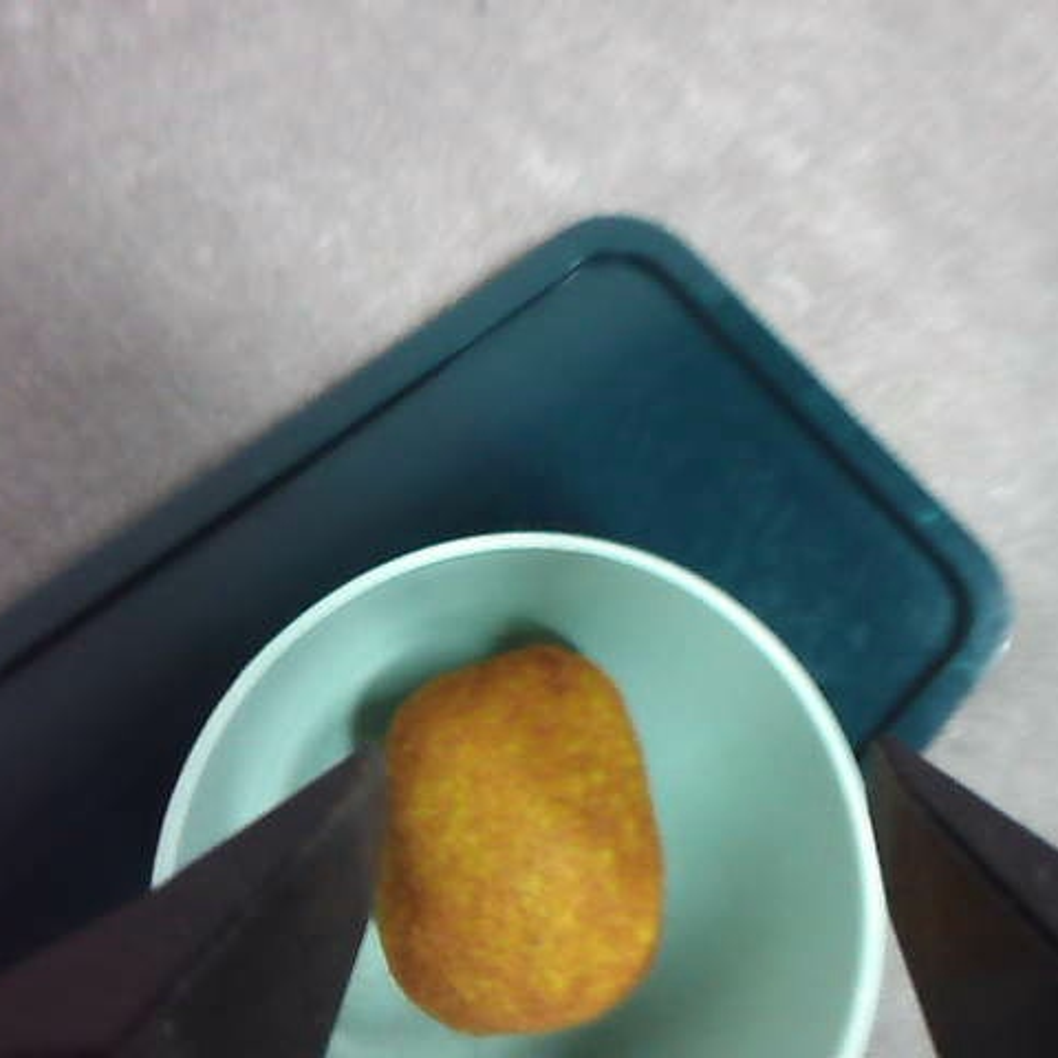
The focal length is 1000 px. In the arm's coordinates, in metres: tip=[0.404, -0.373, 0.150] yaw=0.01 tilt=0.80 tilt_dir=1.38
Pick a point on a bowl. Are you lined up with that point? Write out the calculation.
Bowl: pixel (774, 898)
Going straight down, the gripper lands at: (569, 837)
Error right in the picture: about 0.042 m
Error up in the picture: about -0.008 m
Picture right, in the arm's axes = (cos(yaw), sin(yaw)) = (cos(0.01), sin(0.01)) = (1.000, 0.010)
Picture up, in the arm's axes = (-sin(yaw), cos(yaw)) = (-0.010, 1.000)
Move = error right * picture right + error up * picture up = 0.042 * (1.000, 0.010) + (-0.008) * (-0.010, 1.000) = (0.042, -0.008) m
New position = tip + move = (0.404, -0.373) + (0.042, -0.008) = (0.446, -0.381) m
Distance to move = sqrt(0.042^2 + (-0.008)^2) = 0.043 m
Lined up (within 0.02 m)? 0.043 >= 0.02, so no
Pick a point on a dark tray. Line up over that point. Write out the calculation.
Dark tray: pixel (602, 395)
Going straight down, the gripper lands at: (569, 837)
Error right in the picture: about 0.012 m
Error up in the picture: about 0.118 m
Picture right, in the arm's axes = (cos(yaw), sin(yaw)) = (cos(0.01), sin(0.01)) = (1.000, 0.010)
Picture up, in the arm's axes = (-sin(yaw), cos(yaw)) = (-0.010, 1.000)
Move = error right * picture right + error up * picture up = 0.012 * (1.000, 0.010) + 0.118 * (-0.010, 1.000) = (0.011, 0.118) m
New position = tip + move = (0.404, -0.373) + (0.011, 0.118) = (0.415, -0.255) m
Distance to move = sqrt(0.011^2 + 0.118^2) = 0.119 m
Lined up to begin with (within 0.02 m)? 0.119 >= 0.02, so no
